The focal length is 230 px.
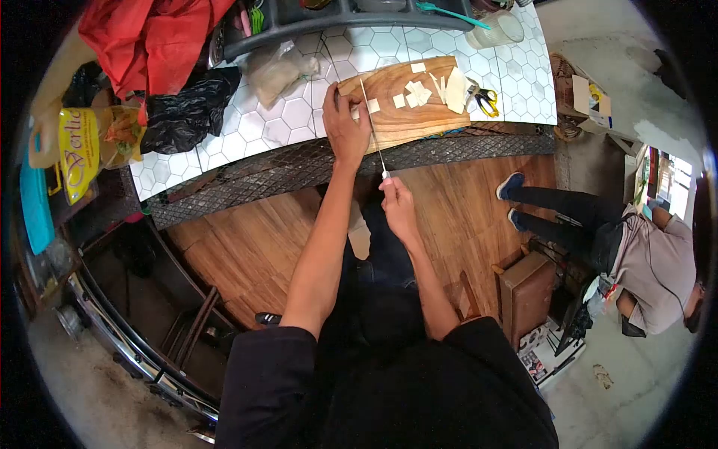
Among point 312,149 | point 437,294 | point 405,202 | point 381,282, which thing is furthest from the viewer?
point 381,282

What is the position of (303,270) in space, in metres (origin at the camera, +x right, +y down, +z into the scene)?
(-0.079, 0.058, 0.307)

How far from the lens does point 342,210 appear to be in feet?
1.207

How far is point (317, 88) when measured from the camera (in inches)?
15.44

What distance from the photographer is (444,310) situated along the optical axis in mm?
361

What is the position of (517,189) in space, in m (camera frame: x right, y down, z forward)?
(1.150, -0.285, 1.379)

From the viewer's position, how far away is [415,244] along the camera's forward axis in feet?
1.274

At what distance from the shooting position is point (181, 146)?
0.362 metres

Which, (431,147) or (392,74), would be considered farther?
(431,147)

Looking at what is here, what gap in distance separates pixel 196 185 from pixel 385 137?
449 mm

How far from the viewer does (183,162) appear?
40.2cm

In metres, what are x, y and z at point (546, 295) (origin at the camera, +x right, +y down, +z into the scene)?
(1.541, 0.556, 1.376)

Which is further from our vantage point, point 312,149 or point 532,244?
point 532,244

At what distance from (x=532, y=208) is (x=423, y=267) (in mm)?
1671

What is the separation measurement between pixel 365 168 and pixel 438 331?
0.358m

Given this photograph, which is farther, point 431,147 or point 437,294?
point 431,147

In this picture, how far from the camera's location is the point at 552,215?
1460mm

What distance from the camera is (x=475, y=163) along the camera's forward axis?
4.216 ft

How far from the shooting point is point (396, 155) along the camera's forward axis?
48.0 centimetres

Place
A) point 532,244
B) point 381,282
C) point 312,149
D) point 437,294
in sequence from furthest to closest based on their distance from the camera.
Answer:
point 532,244, point 381,282, point 312,149, point 437,294

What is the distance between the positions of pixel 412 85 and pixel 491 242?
4.941 ft

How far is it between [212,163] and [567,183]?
7.320ft

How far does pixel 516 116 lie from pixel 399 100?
0.342 m
